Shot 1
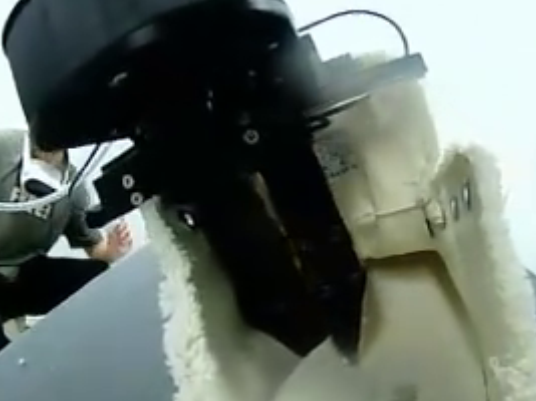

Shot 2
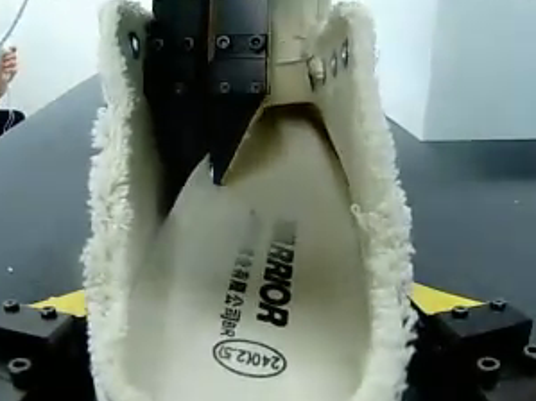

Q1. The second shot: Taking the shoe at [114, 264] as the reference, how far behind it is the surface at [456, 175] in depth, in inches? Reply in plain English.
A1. 6.1 inches, approximately.

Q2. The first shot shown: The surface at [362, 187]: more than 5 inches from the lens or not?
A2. yes

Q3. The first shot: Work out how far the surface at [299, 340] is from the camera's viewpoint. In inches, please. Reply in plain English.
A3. Maybe 6.2 inches.

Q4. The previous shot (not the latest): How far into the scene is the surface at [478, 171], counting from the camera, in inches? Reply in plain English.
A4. 3.7 inches.

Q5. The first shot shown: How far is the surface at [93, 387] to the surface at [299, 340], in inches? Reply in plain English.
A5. 4.1 inches

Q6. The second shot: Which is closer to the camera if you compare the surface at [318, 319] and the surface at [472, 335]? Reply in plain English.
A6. Looks like the surface at [472, 335].

